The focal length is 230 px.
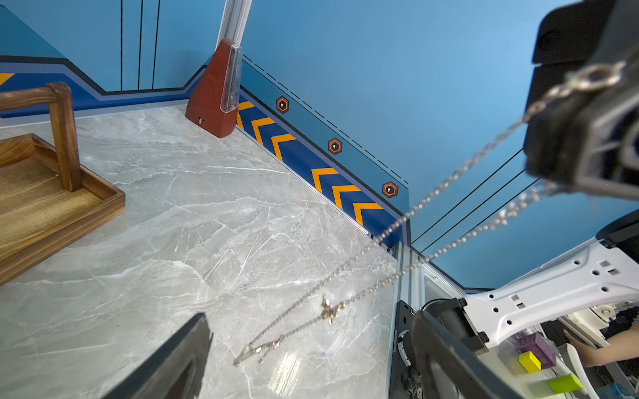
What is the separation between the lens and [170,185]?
1.356ft

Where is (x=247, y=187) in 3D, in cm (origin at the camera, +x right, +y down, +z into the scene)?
(-16.6, -2.6, 51.2)

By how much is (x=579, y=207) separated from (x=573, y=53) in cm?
61.8

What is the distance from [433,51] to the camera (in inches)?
19.53

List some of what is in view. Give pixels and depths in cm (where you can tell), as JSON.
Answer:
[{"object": "reddish-brown metronome", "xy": [216, 92], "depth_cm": 52.7}, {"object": "thin gold necklace", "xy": [328, 308]}, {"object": "brown wooden jewelry display stand", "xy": [37, 193]}]

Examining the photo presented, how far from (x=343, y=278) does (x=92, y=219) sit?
42.2cm

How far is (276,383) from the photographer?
30.1 cm

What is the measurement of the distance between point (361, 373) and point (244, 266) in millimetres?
249

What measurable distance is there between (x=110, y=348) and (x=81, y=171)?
9.24 inches

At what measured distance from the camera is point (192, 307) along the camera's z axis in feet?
1.00

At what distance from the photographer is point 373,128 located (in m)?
0.60

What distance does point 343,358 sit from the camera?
14.58 inches

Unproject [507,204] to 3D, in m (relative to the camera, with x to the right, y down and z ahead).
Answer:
(0.453, 0.010, 0.562)

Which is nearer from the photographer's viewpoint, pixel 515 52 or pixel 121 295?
pixel 121 295

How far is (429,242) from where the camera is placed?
2.210 ft

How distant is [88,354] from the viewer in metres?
0.23

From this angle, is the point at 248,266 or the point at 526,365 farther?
the point at 526,365

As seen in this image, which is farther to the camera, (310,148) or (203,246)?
(310,148)
